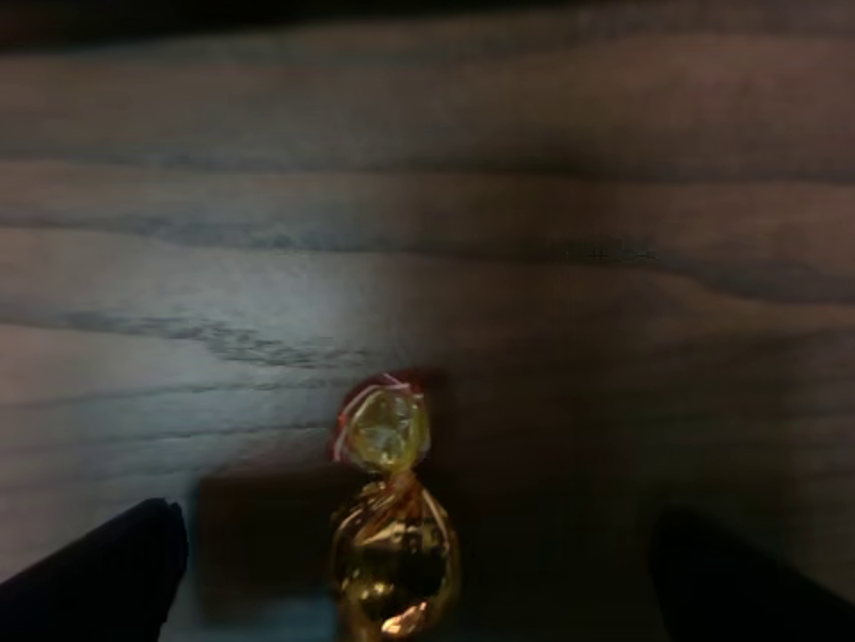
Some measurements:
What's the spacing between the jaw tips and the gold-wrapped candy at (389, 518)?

0.8 centimeters

